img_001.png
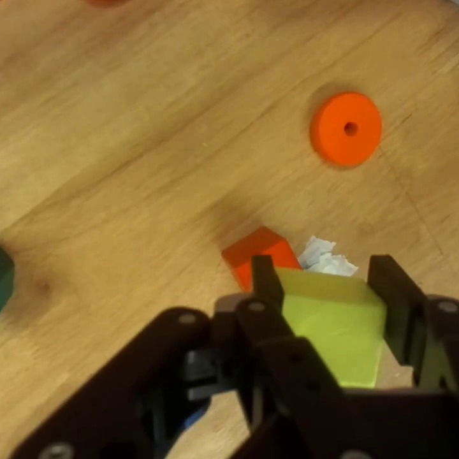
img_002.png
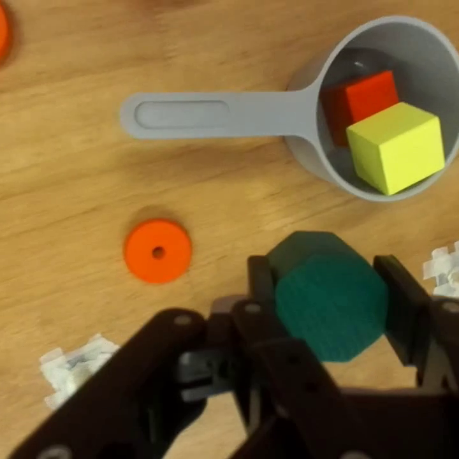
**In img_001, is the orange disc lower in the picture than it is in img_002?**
No

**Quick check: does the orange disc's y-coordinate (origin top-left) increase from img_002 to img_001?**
No

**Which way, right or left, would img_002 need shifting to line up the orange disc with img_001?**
Right

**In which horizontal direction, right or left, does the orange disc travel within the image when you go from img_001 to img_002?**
Left

